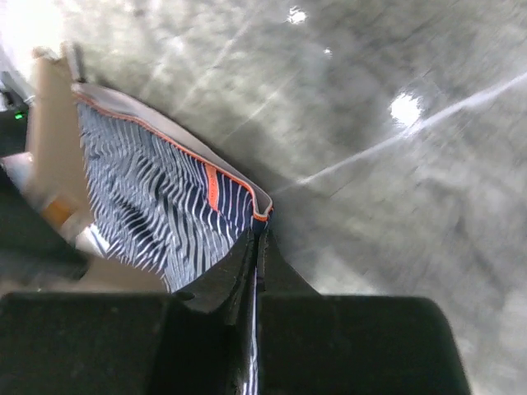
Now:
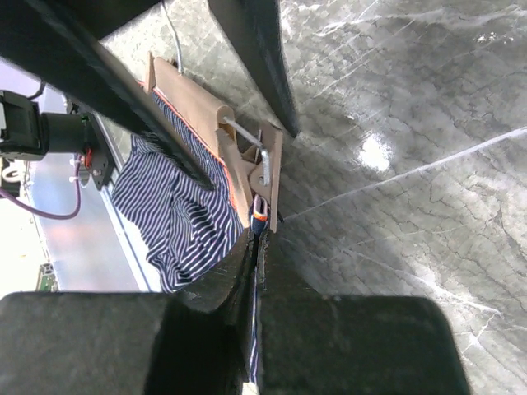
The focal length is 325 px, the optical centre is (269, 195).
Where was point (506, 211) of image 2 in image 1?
[470, 219]
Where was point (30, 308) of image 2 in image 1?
on the gripper
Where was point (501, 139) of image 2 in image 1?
[454, 112]
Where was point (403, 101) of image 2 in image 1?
[317, 62]
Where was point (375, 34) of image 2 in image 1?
out of view
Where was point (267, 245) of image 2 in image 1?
on the gripper
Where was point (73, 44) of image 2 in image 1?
moved
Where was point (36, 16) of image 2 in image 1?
moved
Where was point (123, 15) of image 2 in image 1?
moved
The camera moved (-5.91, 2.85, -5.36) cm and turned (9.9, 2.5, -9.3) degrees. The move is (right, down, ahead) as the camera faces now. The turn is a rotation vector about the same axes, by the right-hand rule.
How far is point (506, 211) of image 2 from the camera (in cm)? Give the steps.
Match in image 1: (470, 219)
Lens distortion: small
With the camera's turn undone = (470, 219) rotated by (-9.9, -2.5, 9.3) degrees = (447, 307)
Disparity in y = 307 - 211 = 96 px
Pixels from centre = 307 - 195 = 112 px
Depth = (focal length * move down - pixels from centre * move ahead) / disparity = (325 * 2.85 - 112 * (-5.36)) / 96 = (926.25 - (-600.32)) / 96 = 1526.57 / 96 = 15.9 cm
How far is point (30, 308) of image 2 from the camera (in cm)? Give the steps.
Match in image 1: it moves with the camera, so can't triangulate
Estimated depth: about 3.3 cm
